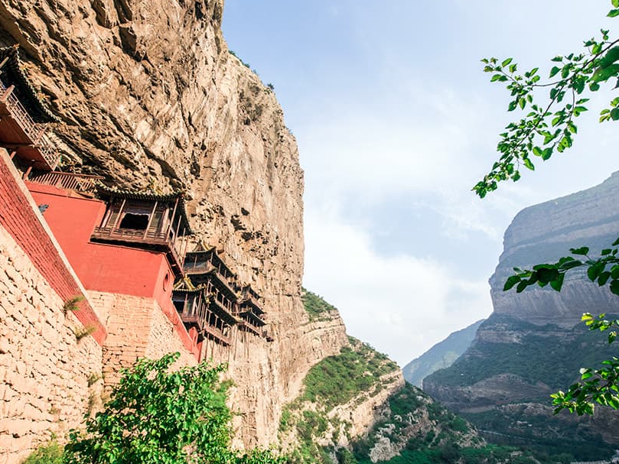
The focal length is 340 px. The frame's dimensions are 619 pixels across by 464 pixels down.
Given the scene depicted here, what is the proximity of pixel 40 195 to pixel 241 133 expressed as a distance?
26.1 metres

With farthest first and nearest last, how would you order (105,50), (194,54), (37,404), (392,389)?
(392,389) → (194,54) → (105,50) → (37,404)

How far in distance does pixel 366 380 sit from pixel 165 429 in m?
58.0

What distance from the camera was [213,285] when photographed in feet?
79.7

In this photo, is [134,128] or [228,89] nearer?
[134,128]

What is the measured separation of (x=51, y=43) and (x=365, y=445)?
163 feet

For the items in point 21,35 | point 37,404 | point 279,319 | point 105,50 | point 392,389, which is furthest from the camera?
point 392,389

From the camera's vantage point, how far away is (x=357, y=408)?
48596 millimetres

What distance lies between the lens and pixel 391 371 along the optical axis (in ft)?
220

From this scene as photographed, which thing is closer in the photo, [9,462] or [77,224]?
[9,462]

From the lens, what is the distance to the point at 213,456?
22.2 ft

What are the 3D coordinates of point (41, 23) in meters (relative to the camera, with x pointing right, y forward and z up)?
(-10.83, 13.43, 8.44)

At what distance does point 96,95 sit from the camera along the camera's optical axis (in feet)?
53.0

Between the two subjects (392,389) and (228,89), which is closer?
(228,89)

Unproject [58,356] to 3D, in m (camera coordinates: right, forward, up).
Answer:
(-5.66, 7.66, -2.80)

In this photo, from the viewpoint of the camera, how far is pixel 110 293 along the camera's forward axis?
39.5 ft

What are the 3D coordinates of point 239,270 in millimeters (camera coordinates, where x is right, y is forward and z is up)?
(-6794, 33063, -3745)

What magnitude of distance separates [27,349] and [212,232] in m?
21.9

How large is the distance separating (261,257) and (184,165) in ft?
59.8

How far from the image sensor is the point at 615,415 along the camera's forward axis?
213 feet

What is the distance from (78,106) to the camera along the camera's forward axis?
1587 centimetres

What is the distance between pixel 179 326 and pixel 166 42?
53.3ft

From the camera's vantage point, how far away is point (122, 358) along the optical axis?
10.8 metres
